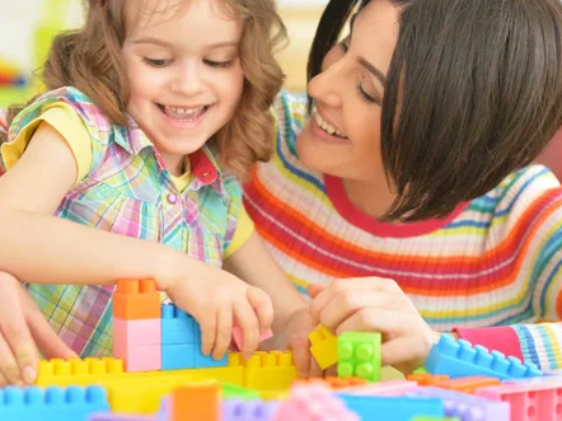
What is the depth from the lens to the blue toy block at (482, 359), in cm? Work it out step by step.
Edges: (437, 341), (540, 376)
Physical size across the view ~ 6.4 cm
Size in pixels = sqrt((540 - 437)**2 + (376 - 341)**2) = 109 px
Focal length ~ 2010 px
Depth = focal length * physical size / size in pixels = 2010 * 6.4 / 109 = 118.0 cm
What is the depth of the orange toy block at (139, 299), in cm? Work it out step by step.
Edges: (112, 299), (160, 299)
Physical size across the view ~ 2.8 cm
Size in pixels = 160 - 112 = 48 px
Depth = focal length * physical size / size in pixels = 2010 * 2.8 / 48 = 117.2 cm
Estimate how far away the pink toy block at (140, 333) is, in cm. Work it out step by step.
Edges: (113, 331), (161, 332)
Physical size across the view ~ 2.8 cm
Size in pixels = sqrt((161 - 113)**2 + (332 - 331)**2) = 48 px
Depth = focal length * physical size / size in pixels = 2010 * 2.8 / 48 = 117.2 cm
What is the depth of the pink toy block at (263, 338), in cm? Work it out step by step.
Edges: (232, 333), (273, 336)
Physical size across the view ~ 2.5 cm
Size in pixels = sqrt((273 - 232)**2 + (336 - 333)**2) = 41 px
Depth = focal length * physical size / size in pixels = 2010 * 2.5 / 41 = 122.6 cm
